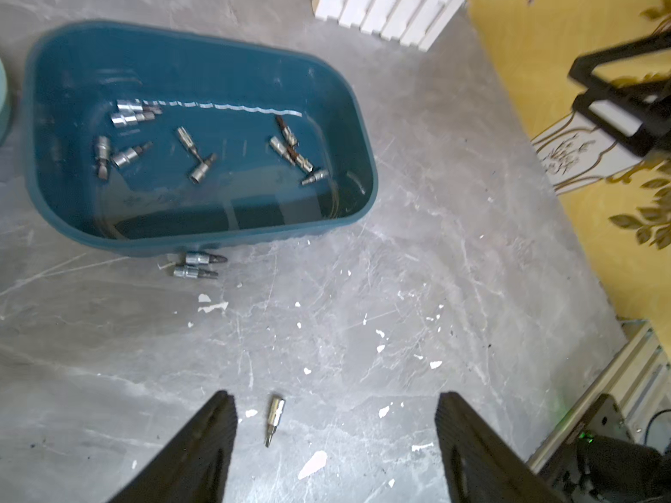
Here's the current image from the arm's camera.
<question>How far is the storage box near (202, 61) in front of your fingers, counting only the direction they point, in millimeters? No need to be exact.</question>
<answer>232</answer>
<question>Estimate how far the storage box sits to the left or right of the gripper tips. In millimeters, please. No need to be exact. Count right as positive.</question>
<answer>-114</answer>
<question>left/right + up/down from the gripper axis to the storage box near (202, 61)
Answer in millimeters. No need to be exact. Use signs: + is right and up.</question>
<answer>[-114, 109]</answer>
